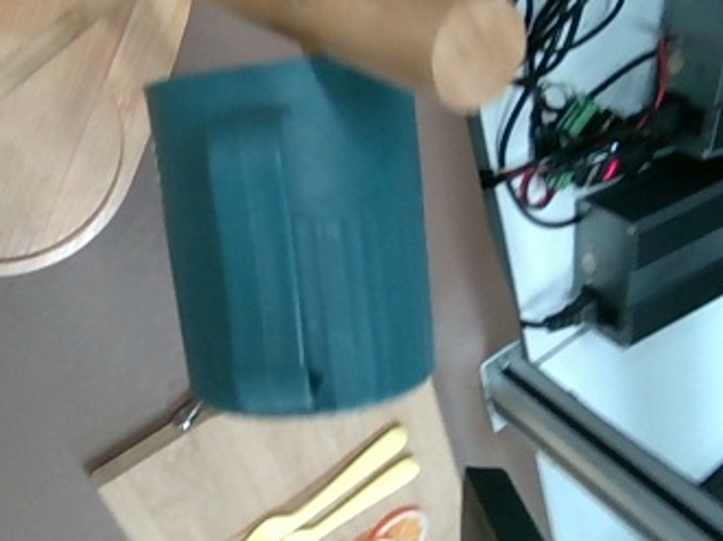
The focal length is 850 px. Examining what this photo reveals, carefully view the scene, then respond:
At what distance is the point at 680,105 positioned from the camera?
0.66 m

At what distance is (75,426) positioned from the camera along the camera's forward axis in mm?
508

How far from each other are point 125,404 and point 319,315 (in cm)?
33.7

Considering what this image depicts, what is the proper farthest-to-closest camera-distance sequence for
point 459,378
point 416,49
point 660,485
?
point 459,378, point 660,485, point 416,49

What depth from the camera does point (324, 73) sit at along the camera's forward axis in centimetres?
21.4

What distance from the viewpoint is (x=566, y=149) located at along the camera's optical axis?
62.6 cm

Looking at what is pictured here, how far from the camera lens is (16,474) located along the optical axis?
0.50 m

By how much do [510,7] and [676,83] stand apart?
20.99 inches

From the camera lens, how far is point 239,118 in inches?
8.00

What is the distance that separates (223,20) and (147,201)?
0.360ft

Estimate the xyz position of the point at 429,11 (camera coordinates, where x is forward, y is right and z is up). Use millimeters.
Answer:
(170, 13, 52)

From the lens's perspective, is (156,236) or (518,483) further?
(518,483)

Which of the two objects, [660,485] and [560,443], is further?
[560,443]

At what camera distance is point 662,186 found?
0.67 m

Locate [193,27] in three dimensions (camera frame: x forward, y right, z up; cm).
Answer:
(43.6, -9.0, 13.0)

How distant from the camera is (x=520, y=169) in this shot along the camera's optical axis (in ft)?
2.05

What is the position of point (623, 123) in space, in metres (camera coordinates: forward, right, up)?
(0.644, 0.192, 0.110)

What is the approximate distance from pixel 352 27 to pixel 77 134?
271 mm

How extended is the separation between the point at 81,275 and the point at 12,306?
0.135 ft

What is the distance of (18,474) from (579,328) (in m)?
0.48

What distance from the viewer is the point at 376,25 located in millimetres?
181

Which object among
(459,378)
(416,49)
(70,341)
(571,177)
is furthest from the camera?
(459,378)
